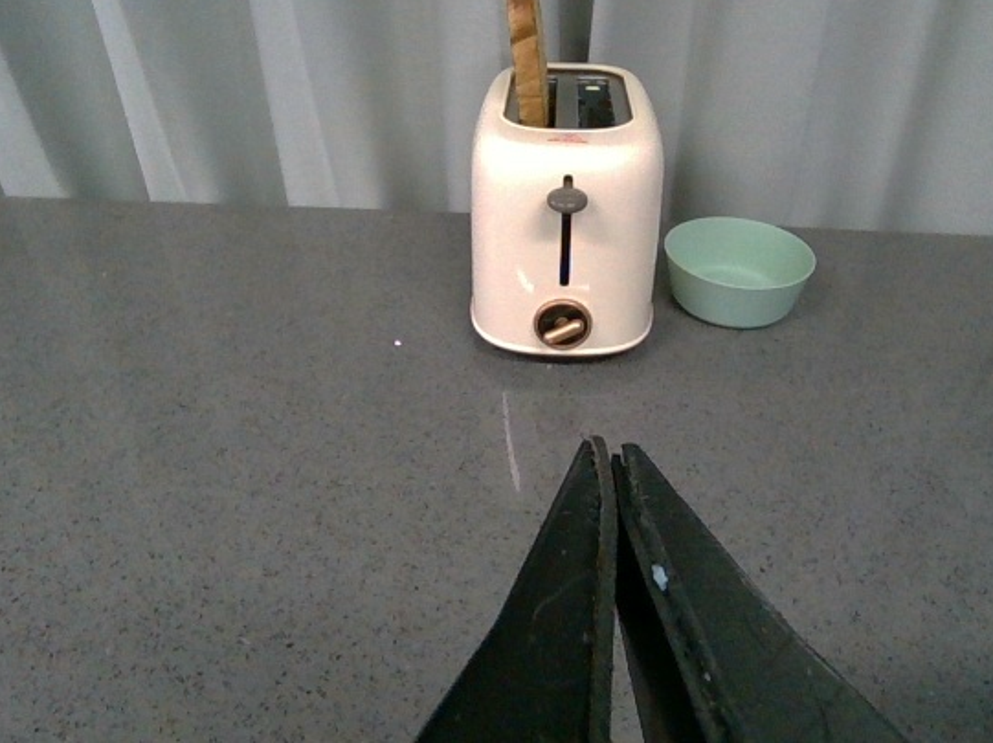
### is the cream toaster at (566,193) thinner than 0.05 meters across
no

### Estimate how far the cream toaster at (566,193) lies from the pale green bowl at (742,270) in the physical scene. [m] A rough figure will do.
That's roughly 0.27 meters.

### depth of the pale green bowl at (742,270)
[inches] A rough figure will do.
Estimated at 26 inches.

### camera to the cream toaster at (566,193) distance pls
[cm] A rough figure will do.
43 centimeters, roughly.

